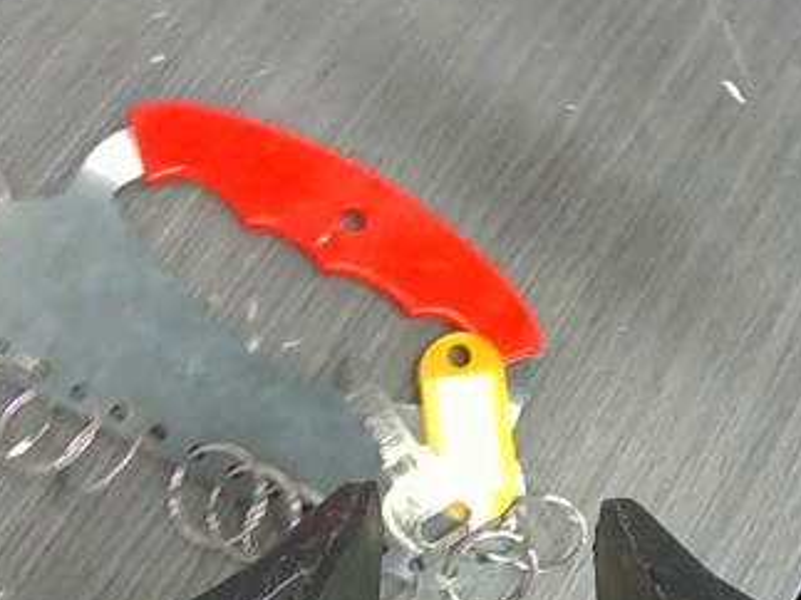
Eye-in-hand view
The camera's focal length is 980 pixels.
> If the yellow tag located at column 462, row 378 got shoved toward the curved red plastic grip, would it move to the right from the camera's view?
no
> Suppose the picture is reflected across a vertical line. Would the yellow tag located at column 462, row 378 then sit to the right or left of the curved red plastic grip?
left
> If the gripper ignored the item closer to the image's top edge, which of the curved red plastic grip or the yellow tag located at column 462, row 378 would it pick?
the yellow tag
